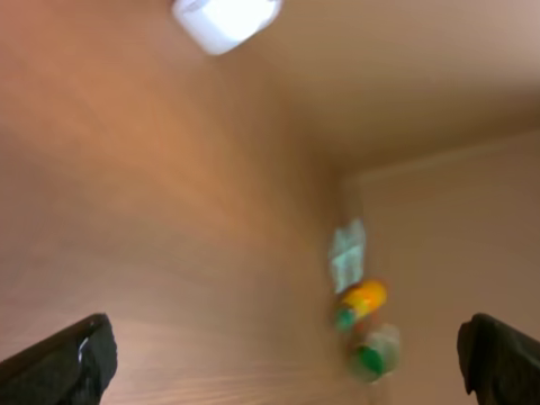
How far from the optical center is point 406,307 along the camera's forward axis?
86.0cm

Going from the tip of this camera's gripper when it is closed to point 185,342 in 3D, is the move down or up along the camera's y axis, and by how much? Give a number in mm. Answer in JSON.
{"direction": "down", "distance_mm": 75}

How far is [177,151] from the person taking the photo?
13.50 inches

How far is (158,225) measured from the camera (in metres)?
0.294

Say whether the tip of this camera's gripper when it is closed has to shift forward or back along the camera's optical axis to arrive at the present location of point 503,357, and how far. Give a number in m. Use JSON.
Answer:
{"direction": "back", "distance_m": 0.019}

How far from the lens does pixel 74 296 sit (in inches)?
8.47

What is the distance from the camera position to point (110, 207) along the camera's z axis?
25.5 centimetres

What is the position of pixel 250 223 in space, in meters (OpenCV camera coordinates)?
(-0.023, 0.025, 0.444)

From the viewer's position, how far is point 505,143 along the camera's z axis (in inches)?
35.07

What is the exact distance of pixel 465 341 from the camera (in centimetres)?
9.3

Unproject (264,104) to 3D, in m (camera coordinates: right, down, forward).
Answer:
(-0.007, -0.160, 0.596)

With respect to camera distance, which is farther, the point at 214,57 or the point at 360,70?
the point at 360,70

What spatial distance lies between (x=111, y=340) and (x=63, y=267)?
0.452 ft

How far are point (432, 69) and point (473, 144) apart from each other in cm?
32.8

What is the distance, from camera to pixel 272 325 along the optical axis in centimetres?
43.3

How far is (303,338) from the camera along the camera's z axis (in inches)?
19.94

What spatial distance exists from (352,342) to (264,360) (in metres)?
0.399

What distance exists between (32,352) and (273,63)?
661 mm

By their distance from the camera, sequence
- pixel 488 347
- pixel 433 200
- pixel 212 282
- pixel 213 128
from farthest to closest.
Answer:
pixel 433 200
pixel 213 128
pixel 212 282
pixel 488 347

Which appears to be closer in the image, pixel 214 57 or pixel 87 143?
pixel 87 143

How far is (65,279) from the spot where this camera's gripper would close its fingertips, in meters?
0.169

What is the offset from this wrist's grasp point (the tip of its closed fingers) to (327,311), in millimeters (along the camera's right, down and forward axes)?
(98, 158, 543)

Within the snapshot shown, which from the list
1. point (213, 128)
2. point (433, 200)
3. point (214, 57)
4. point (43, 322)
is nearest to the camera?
point (43, 322)

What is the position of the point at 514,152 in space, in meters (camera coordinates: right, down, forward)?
(0.614, -0.126, 0.872)

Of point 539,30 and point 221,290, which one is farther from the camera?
point 539,30

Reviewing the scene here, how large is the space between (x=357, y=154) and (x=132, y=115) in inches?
29.21

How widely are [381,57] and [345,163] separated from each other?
1.209ft
